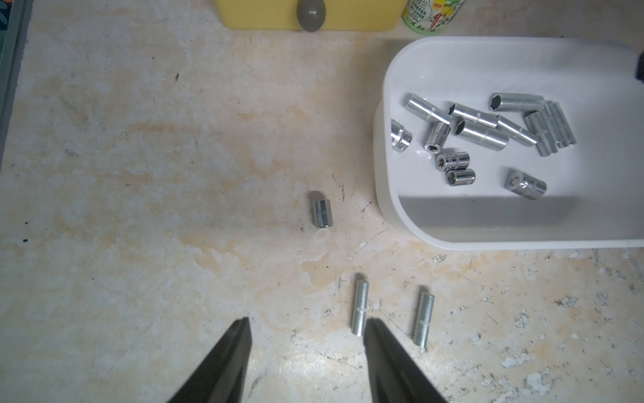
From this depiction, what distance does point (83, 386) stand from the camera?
8.01 inches

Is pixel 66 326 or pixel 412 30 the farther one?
pixel 412 30

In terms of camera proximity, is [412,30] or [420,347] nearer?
[420,347]

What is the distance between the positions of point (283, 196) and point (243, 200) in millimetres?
40

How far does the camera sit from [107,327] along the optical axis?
21.0 cm

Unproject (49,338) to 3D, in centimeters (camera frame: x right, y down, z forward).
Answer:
(-24.4, 11.8, 20.7)

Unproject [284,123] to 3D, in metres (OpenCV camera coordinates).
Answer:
(-0.031, -0.079, 0.241)

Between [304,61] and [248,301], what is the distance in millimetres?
245

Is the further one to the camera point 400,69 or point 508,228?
point 508,228

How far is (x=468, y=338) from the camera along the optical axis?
223 millimetres

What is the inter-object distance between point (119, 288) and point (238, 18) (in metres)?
0.279

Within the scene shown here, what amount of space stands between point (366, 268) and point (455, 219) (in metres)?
0.105

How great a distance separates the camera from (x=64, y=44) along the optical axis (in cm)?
24.4

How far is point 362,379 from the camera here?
214 millimetres

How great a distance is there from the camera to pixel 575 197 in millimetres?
243

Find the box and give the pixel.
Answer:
[383, 181]

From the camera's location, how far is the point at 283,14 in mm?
231

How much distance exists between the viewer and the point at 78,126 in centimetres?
23.3
